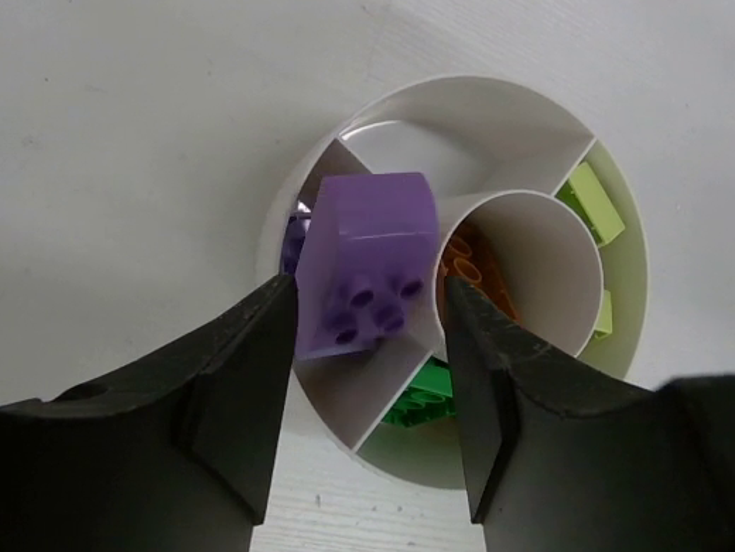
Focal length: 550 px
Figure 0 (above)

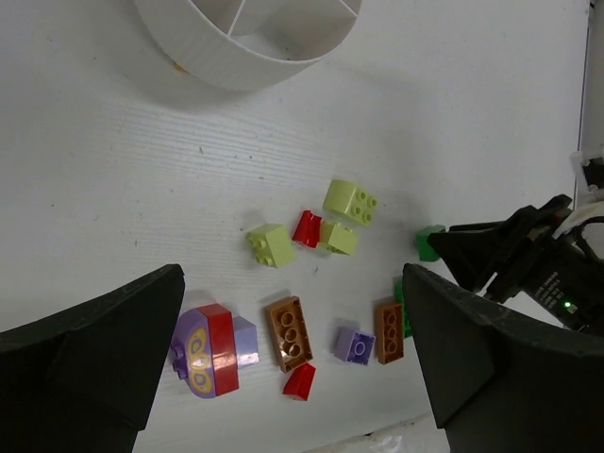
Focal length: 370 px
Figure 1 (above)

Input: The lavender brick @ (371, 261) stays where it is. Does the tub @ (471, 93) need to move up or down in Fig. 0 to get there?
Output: down
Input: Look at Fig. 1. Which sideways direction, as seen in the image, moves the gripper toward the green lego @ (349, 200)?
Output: right
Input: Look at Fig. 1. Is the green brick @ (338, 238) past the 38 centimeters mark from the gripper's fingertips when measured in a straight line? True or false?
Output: false
